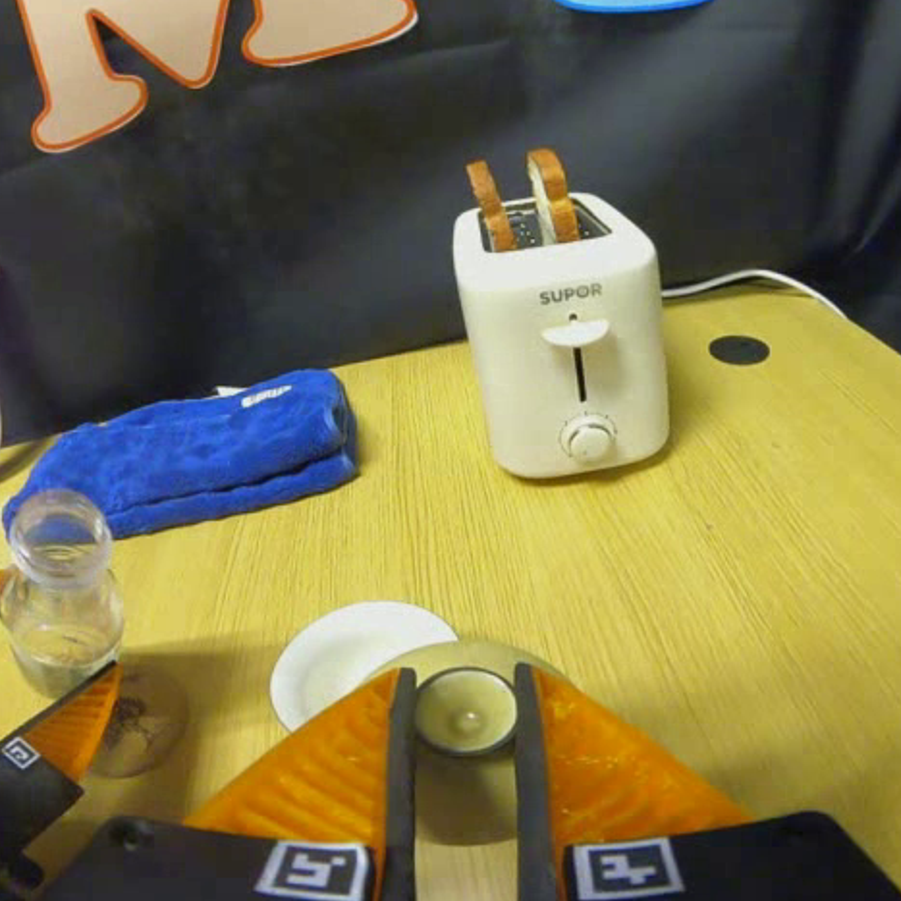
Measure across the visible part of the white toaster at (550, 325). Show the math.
Physical size ≈ 12.1 cm
Edge pixels: (470, 341), (661, 305)
Apparent size = √((661 − 470)² + (341 − 305)²) = 194 px
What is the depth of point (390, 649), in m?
0.27
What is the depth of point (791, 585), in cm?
29.7
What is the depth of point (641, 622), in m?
0.30
